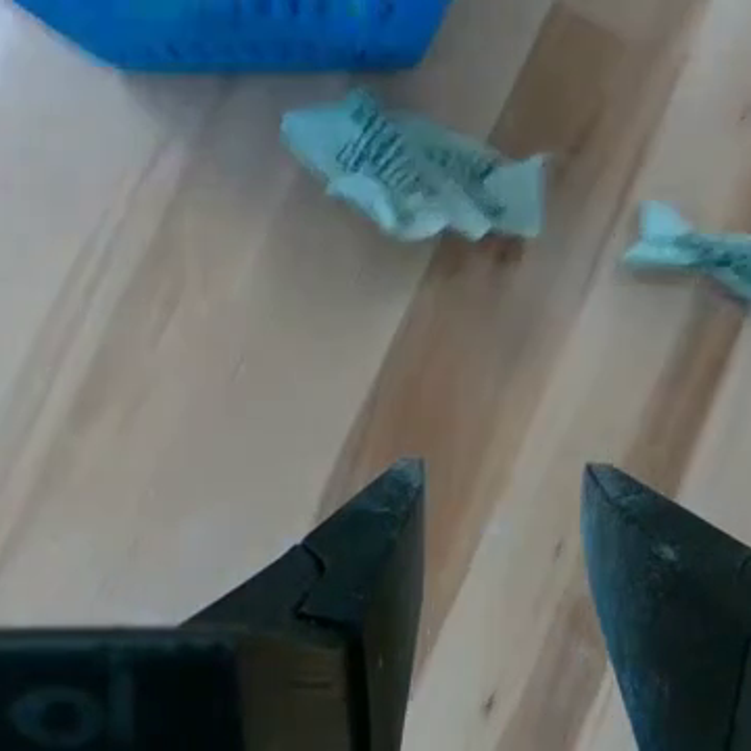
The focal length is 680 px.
Prompt: Robot, how far are your fingertips from the blue basket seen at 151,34? Round it. Say it as you would aloud.
Response: fifteen centimetres

Prompt: Where does the pale green packet seen at 412,170 sit laterally compared with the fingertips? Round it. Say it as you would aloud.
Response: two centimetres left

Prompt: how far ahead of the gripper tips is the pale green packet seen at 412,170 along its axis
Round it. Say it as you would aloud.
Response: nine centimetres

